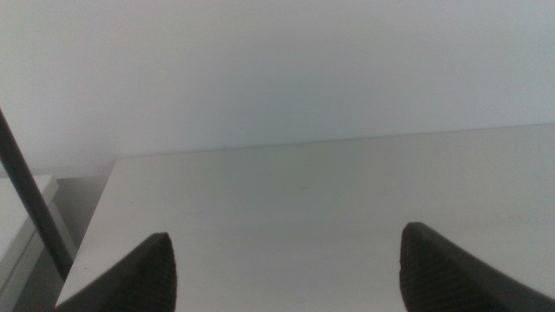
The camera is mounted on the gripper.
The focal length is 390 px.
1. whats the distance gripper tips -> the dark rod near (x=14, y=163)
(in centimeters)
Distance is 37.0 cm.
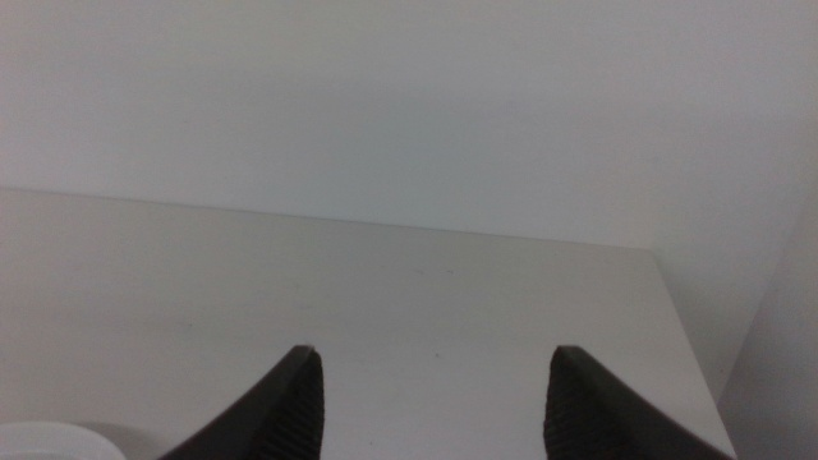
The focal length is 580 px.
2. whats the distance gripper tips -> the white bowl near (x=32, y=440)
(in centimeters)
Distance is 41.5 cm.
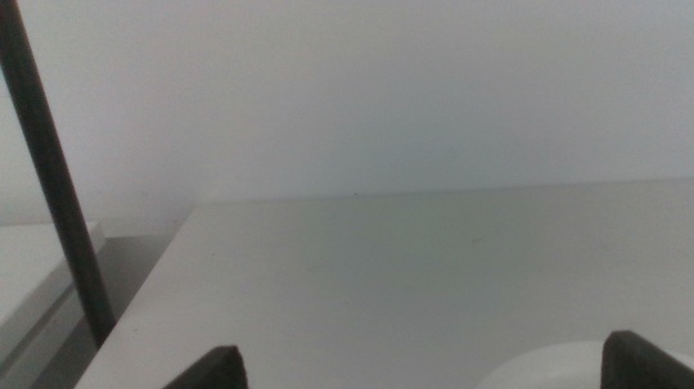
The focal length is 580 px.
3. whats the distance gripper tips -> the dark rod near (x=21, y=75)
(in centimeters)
Distance is 36.3 cm.
